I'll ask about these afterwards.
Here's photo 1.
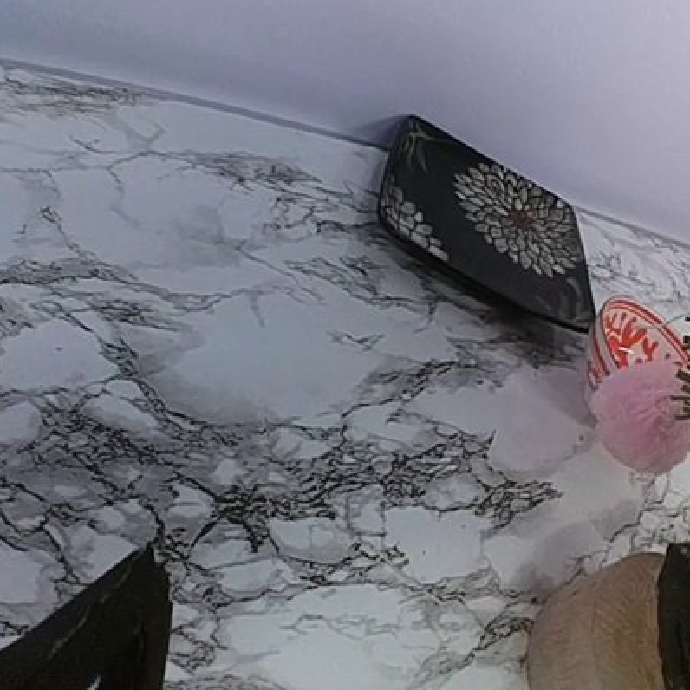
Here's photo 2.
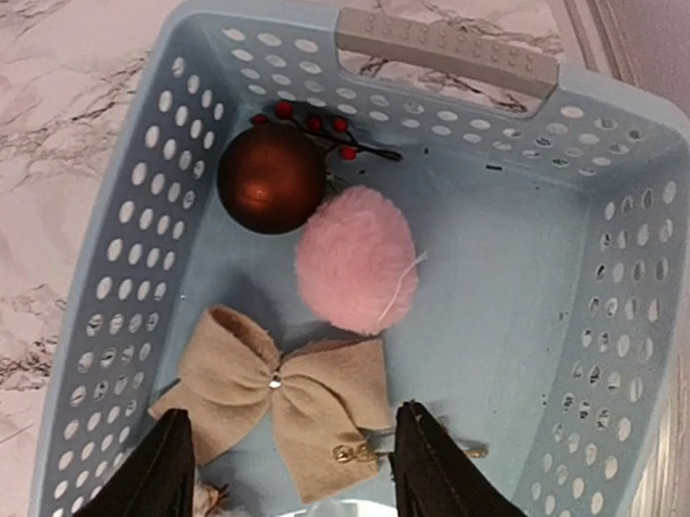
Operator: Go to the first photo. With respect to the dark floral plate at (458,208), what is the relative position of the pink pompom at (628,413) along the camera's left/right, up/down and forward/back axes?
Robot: Right 8.7 centimetres, down 13.9 centimetres and back 16.5 centimetres
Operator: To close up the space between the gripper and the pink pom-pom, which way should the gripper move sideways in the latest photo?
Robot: Right
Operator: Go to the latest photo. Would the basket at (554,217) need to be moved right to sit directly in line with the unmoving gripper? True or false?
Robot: False
